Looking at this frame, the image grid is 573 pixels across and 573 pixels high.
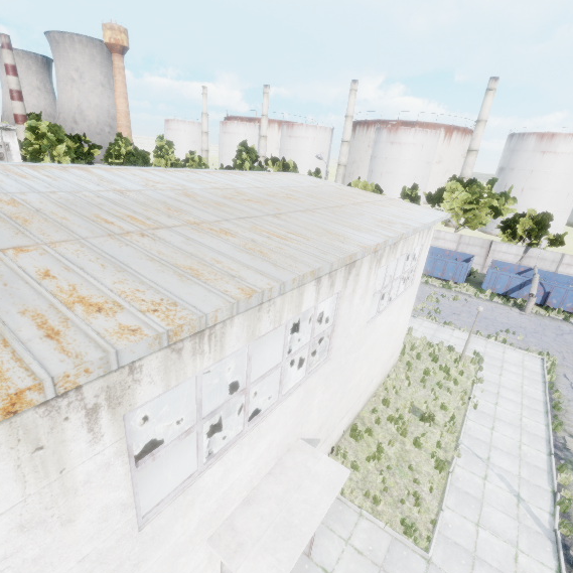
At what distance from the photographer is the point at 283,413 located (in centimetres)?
713

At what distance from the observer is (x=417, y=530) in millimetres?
9429

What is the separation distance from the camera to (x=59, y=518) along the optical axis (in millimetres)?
3253

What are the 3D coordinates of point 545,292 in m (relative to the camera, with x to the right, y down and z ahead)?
(21.95, 0.54, 27.47)

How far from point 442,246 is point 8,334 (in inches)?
1610

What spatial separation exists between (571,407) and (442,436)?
797cm

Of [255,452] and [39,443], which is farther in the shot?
[255,452]

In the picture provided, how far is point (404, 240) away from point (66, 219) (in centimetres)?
971

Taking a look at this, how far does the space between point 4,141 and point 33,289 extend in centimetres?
6135

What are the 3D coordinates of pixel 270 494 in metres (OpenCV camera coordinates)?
(-0.35, 4.55, 6.89)

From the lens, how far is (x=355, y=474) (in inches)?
431

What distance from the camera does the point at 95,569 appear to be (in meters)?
3.85

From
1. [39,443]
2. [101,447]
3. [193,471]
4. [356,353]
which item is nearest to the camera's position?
[39,443]

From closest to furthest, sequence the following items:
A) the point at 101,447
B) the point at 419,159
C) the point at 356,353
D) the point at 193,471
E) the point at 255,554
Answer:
the point at 101,447
the point at 193,471
the point at 255,554
the point at 356,353
the point at 419,159

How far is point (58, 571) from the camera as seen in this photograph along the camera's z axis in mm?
3423

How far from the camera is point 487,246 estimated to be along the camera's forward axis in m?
35.2

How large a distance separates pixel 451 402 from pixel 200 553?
13.1m

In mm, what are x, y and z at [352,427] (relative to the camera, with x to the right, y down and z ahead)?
(2658, 5634, 12714)

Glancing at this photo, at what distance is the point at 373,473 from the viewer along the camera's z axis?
11063mm

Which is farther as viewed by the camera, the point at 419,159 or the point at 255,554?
the point at 419,159

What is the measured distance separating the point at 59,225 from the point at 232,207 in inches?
157

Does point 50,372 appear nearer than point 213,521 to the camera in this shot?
Yes

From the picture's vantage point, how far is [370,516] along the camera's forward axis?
31.3ft
